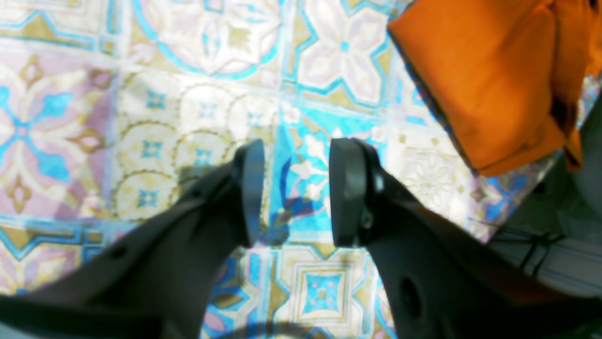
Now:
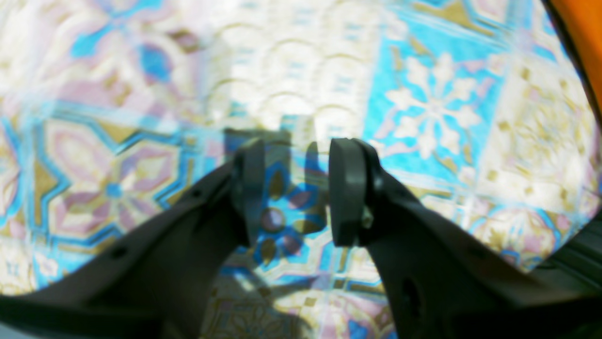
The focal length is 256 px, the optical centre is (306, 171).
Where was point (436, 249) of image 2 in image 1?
on the gripper
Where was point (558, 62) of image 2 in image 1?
[429, 125]
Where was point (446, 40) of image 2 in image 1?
[335, 120]
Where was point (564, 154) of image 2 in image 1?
[445, 195]
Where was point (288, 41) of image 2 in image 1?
[195, 132]
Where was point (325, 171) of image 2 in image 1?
hidden
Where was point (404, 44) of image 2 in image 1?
[300, 125]
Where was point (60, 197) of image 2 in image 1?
out of view
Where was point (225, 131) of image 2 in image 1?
[140, 217]
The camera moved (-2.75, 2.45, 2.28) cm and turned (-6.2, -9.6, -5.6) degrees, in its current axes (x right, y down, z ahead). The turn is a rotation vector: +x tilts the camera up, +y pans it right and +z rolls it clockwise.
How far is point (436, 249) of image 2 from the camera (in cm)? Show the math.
Match in image 1: it moves with the camera, so can't triangulate
Estimated depth ≈ 6.3 cm
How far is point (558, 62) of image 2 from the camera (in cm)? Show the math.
Match in image 1: (429, 125)
Lens distortion: too large to triangulate
Estimated depth ≈ 16.5 cm
